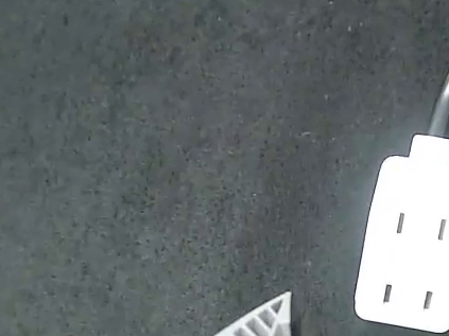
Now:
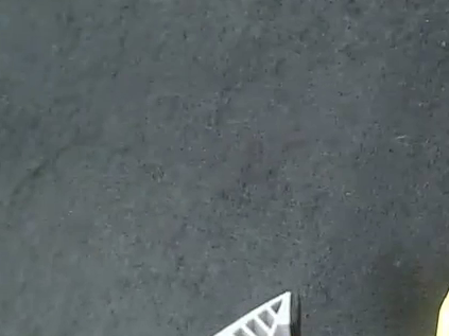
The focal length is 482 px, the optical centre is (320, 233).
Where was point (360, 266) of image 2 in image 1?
[272, 268]
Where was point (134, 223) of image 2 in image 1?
[31, 232]
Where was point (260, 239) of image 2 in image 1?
[167, 244]
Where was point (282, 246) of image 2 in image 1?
[191, 251]
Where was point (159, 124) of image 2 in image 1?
[47, 124]
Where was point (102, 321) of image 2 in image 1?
[11, 334]
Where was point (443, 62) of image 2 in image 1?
[349, 50]
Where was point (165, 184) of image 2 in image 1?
[60, 190]
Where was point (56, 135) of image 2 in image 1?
out of view
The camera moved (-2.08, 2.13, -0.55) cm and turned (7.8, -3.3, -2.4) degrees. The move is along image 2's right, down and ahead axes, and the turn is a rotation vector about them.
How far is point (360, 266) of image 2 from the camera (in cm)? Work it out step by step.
Same point in image 1: (272, 268)
Lens distortion: small
Corrected for the turn = (272, 268) rotated by (-7.8, 3.3, 2.4) degrees = (296, 333)
Parallax in y = 333 - 266 = 67 px
Pixels from centre = 333 - 233 = 100 px
Depth = (focal length * move down - pixels from centre * move ahead) / parallax = (482 * 2.13 - 100 * (-0.55)) / 67 = (1026.66 - (-55)) / 67 = 1081.66 / 67 = 16.1 cm
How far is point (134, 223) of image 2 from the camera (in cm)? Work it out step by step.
Same point in image 1: (31, 232)
Lens distortion: small
Corrected for the turn = (31, 232) rotated by (-7.8, 3.3, 2.4) degrees = (65, 286)
Parallax in x = 65 - 134 = -69 px
Pixels from centre = 65 - 320 = -255 px
Depth = (focal length * move right - pixels from centre * move ahead) / parallax = (482 * (-2.08) - (-255) * (-0.55)) / (-69) = (-1002.56 - 140.25) / (-69) = -1142.81 / (-69) = 16.6 cm
